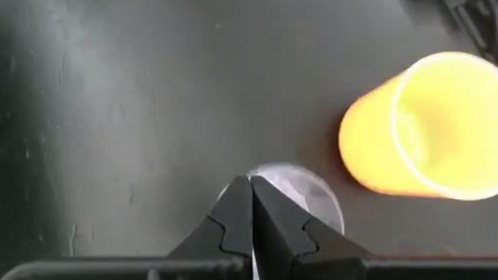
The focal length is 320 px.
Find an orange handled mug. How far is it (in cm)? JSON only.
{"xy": [436, 130], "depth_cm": 25.2}
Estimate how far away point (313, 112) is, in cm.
28.2
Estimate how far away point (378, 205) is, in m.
0.273
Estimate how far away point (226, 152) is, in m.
0.269
